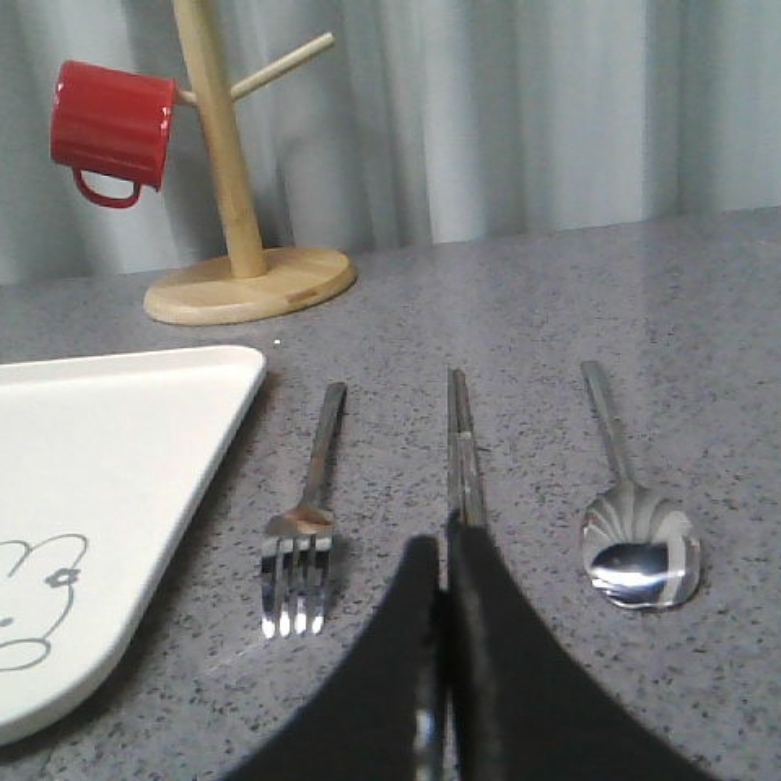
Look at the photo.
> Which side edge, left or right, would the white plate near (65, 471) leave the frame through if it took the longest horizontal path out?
right
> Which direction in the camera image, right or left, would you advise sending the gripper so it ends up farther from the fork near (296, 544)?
right
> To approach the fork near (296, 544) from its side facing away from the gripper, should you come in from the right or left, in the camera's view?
left
